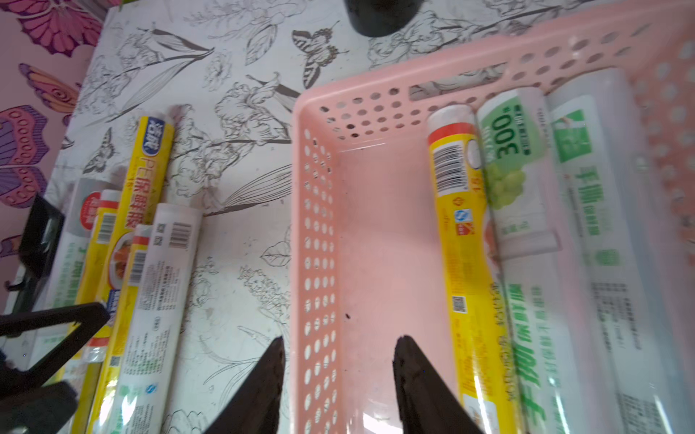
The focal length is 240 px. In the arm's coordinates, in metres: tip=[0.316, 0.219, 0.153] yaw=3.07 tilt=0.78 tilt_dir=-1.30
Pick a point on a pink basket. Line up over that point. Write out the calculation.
Pink basket: pixel (367, 279)
Where the gripper would land: (391, 312)
Offset right in the image ≈ -0.020 m
Offset up in the image ≈ 0.028 m
Image right, in the arm's axes = (cos(yaw), sin(yaw)) = (cos(3.07), sin(3.07)) = (-0.997, 0.072)
Image up, in the arm's axes = (-sin(yaw), cos(yaw)) = (-0.072, -0.997)
Move = offset right × image right + offset up × image up = -0.020 × (-0.997, 0.072) + 0.028 × (-0.072, -0.997) = (0.018, -0.029) m
Goal = tip + move = (0.316, 0.219) + (0.018, -0.029) = (0.334, 0.190) m
Distance to move = √(0.018² + (-0.029)²) = 0.034 m
Lined up before moving (within 0.02 m)? 0.034 ≥ 0.02, so no
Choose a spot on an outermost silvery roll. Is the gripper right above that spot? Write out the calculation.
Outermost silvery roll: pixel (158, 314)
Where the gripper would land: (391, 312)
Offset right in the image ≈ -0.247 m
Offset up in the image ≈ -0.008 m
Image right, in the arm's axes = (cos(yaw), sin(yaw)) = (cos(3.07), sin(3.07)) = (-0.997, 0.072)
Image up, in the arm's axes = (-sin(yaw), cos(yaw)) = (-0.072, -0.997)
Move = offset right × image right + offset up × image up = -0.247 × (-0.997, 0.072) + (-0.008) × (-0.072, -0.997) = (0.247, -0.010) m
Goal = tip + move = (0.316, 0.219) + (0.247, -0.010) = (0.563, 0.209) m
Distance to move = √(0.247² + (-0.010)²) = 0.247 m
Lined up (within 0.02 m)? 0.247 ≥ 0.02, so no
